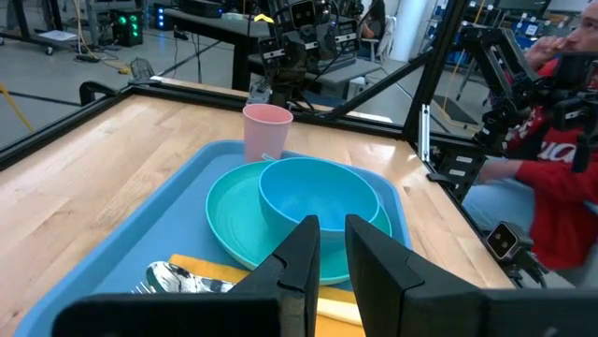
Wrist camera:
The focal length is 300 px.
fingertips—the tray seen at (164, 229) distance? I need it in inches.
Around 13.4in to the tray.
If the hand keeps moving straight where it points, how far until the fingertips are level with the yellow napkin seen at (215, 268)? I need it in inches.
That'd be 7.4in.
How far left/right must the TCP travel to sit in line with the yellow napkin? I need it in inches.
Close to 4.3in to the left.
How far in front of the end effector tip, along its axis, is the blue bowl seen at (308, 186)? I need it in inches.
About 12.4in along the axis.
